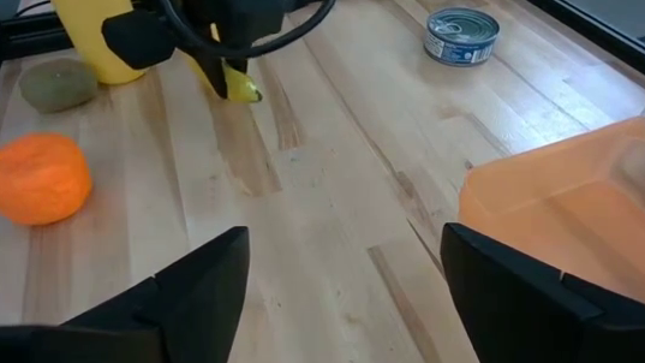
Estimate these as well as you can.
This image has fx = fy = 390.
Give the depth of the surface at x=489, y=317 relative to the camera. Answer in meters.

Approx. 0.087 m

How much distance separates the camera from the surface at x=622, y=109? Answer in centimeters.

Approx. 41.9 cm

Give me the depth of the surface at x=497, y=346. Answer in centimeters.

Approx. 8.5 cm

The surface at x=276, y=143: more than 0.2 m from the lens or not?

Yes

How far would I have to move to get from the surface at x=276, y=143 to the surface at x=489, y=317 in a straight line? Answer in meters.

Approx. 0.318 m

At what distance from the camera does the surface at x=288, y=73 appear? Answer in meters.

Approx. 0.465 m

